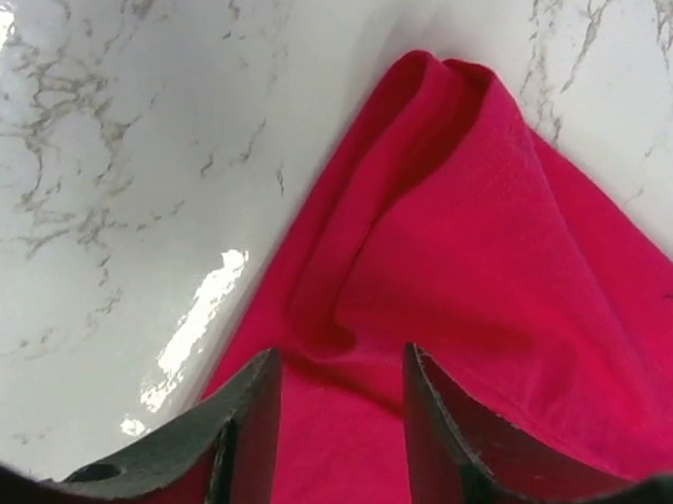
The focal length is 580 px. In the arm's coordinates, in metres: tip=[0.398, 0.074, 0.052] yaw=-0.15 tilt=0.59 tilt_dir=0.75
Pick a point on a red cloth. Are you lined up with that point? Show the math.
Red cloth: pixel (447, 235)
Where the gripper would land: (296, 308)
Gap right in the image ≈ 0.048 m
Gap up in the image ≈ 0.019 m
Image right, in the arm's axes = (cos(yaw), sin(yaw)) = (cos(-0.15), sin(-0.15)) = (0.989, -0.149)
Image up, in the arm's axes = (-sin(yaw), cos(yaw)) = (0.149, 0.989)
Move = gap right × image right + gap up × image up = 0.048 × (0.989, -0.149) + 0.019 × (0.149, 0.989) = (0.050, 0.012) m
New position = tip + move = (0.398, 0.074) + (0.050, 0.012) = (0.448, 0.086) m
Distance to move = √(0.050² + 0.012²) = 0.051 m
Lined up (within 0.02 m)? 0.051 ≥ 0.02, so no
